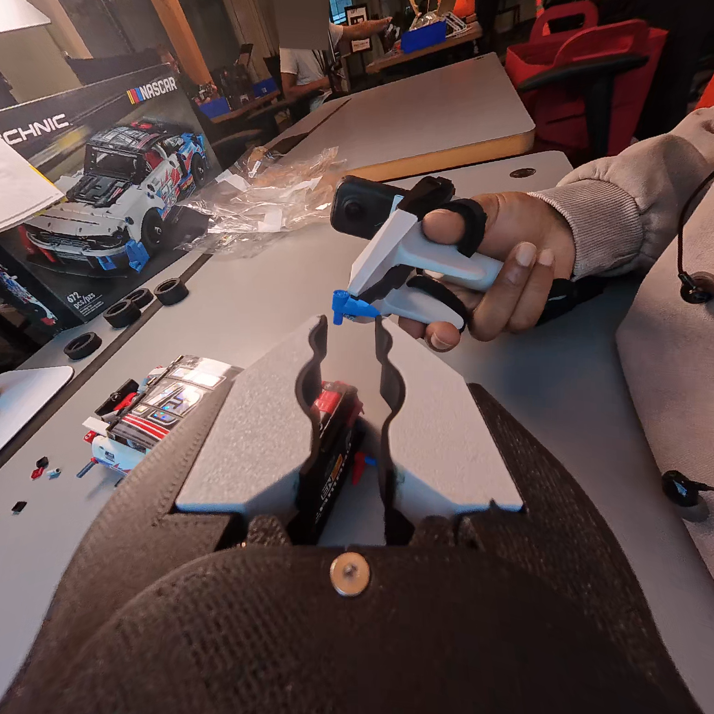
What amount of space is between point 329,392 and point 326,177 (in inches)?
20.09

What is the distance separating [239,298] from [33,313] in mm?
334

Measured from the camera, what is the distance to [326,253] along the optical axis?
18.95 inches

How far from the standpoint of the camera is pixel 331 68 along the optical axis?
265.7cm

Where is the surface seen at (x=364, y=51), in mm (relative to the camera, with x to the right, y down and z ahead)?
(61, -2783, 2926)

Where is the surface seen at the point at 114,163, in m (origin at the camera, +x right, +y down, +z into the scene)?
(-0.380, -0.303, 0.501)

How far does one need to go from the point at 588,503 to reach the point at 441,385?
0.041m

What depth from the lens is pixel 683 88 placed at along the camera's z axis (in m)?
0.738

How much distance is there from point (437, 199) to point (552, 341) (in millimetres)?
154

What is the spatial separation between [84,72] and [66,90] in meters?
0.054

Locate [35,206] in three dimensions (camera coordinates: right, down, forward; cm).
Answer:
(-41.5, -19.4, 41.1)

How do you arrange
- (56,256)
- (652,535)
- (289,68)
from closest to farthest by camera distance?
(652,535) < (56,256) < (289,68)

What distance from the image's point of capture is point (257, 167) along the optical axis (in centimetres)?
65.1

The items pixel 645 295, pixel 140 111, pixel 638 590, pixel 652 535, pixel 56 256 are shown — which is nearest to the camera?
pixel 638 590

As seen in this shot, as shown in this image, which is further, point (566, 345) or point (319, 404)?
point (566, 345)

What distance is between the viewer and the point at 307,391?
0.328 feet

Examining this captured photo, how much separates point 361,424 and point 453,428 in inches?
7.06

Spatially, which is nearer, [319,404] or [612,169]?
[319,404]

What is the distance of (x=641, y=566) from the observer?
161mm

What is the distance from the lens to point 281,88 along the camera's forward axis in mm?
3104

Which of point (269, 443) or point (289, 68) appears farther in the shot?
point (289, 68)

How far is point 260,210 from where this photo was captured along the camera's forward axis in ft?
1.759

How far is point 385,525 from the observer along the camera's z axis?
7.87 inches
